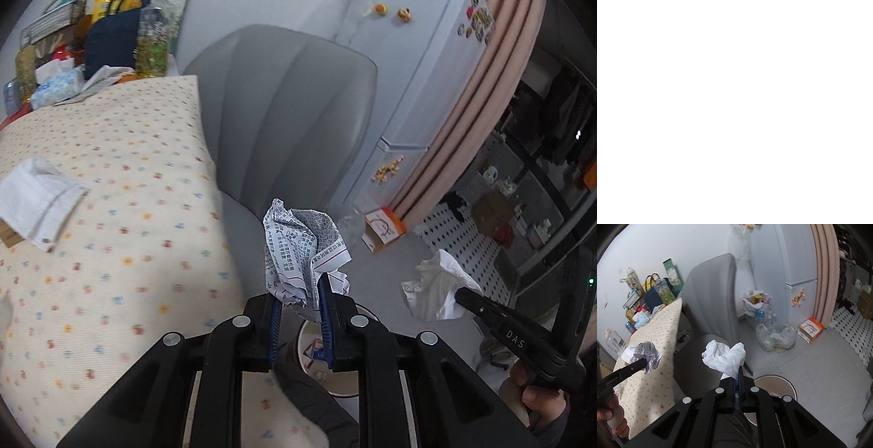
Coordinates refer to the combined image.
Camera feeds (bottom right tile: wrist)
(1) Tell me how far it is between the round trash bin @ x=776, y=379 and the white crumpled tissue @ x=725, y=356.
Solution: About 404 mm, straight-line.
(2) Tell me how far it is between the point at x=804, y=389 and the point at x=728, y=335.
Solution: About 752 mm, straight-line.
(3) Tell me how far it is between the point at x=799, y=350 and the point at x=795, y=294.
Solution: About 523 mm, straight-line.
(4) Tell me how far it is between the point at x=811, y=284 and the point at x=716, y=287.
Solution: About 860 mm, straight-line.
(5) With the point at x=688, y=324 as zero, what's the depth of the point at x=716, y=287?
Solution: My estimate is -705 mm.
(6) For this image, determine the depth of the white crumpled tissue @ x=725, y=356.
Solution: 122 mm.
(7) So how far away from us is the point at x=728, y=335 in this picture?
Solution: I'd say 430 mm.
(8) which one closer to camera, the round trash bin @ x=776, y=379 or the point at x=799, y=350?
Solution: The closer one is the round trash bin @ x=776, y=379.
